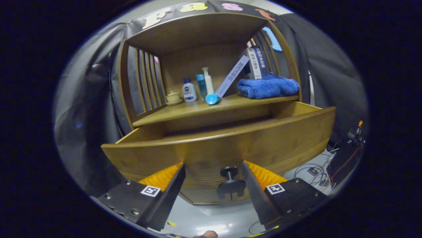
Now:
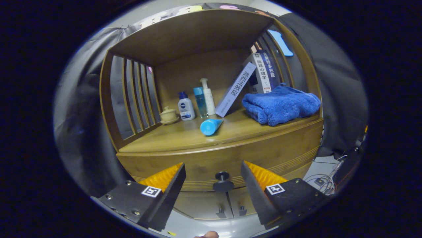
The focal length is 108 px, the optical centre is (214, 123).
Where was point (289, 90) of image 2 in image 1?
[275, 77]
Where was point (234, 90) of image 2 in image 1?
[231, 76]
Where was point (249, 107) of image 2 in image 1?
[241, 88]
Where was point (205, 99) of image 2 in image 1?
[206, 83]
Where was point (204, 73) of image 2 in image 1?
[205, 63]
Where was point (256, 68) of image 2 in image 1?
[249, 60]
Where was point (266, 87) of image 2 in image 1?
[257, 75]
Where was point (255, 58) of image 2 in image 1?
[249, 52]
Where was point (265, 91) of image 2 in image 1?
[256, 78]
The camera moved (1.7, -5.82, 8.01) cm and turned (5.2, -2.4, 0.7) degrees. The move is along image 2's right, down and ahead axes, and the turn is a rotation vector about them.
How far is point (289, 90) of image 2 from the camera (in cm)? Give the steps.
Match in image 1: (275, 77)
Lens distortion: too large to triangulate
Depth ≈ 25.3 cm
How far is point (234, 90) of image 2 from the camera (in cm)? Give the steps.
Match in image 1: (231, 76)
Lens distortion: too large to triangulate
Depth ≈ 34.4 cm
